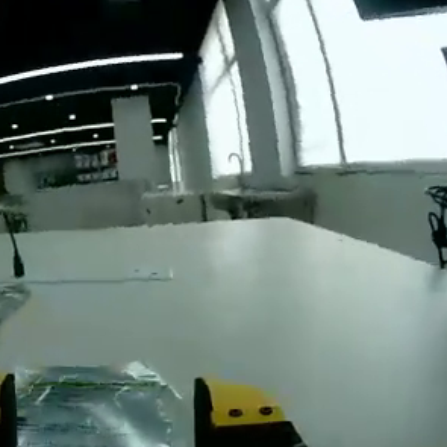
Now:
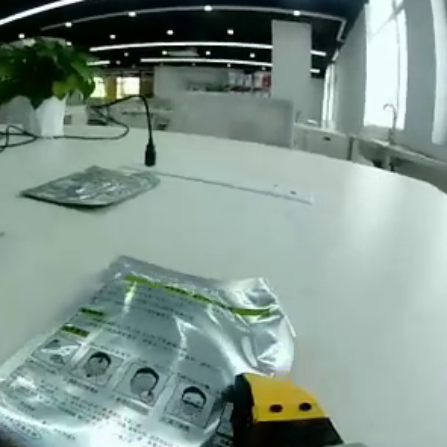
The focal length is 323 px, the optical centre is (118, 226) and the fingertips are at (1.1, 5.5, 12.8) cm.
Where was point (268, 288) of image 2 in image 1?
[147, 367]
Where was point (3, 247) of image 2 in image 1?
out of view
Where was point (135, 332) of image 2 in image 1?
[54, 425]
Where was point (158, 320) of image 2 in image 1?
[68, 411]
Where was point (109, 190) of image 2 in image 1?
out of view
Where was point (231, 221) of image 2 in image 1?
[106, 317]
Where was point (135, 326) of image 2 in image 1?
[52, 421]
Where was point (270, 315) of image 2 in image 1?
[155, 387]
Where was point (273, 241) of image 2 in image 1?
[147, 325]
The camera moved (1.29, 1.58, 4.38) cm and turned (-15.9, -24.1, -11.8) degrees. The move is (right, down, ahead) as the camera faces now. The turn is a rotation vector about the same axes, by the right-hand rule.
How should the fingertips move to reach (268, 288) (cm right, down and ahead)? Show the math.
In image 1: (147, 367)
Lens distortion: too large to triangulate
Estimated depth ≈ 16.2 cm
Right of the camera ≈ 8.3 cm
Down from the camera ≈ 3.5 cm
Offset = (right, down, depth) - fingertips = (8.3, 3.5, 16.2) - (1.1, 5.5, 12.8) = (7.2, -2.0, 3.4) cm
Between the fingers? no
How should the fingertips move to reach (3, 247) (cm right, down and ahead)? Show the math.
In image 1: out of view, so can't triangulate
Estimated depth ≈ 24.0 cm
Right of the camera ≈ -9.0 cm
Down from the camera ≈ 1.7 cm
Offset = (right, down, depth) - fingertips = (-9.0, 1.7, 24.0) - (1.1, 5.5, 12.8) = (-10.1, -3.8, 11.2) cm
Between the fingers? no
